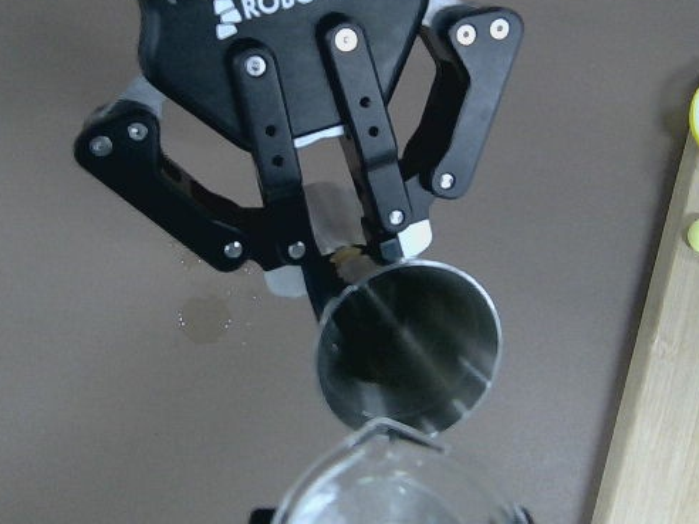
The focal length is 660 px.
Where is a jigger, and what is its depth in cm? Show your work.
Position in the image: (409, 342)
Edges: (319, 337), (499, 355)
Apparent size = sqrt((499 - 319)**2 + (355 - 337)**2) = 181 px
Actual size ~ 4.6 cm
Distance = focal length * actual size / apparent size = 660 * 4.6 / 181 = 16.8 cm
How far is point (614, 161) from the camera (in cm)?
42.9
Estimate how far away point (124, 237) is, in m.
0.396
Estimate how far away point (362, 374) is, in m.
0.182
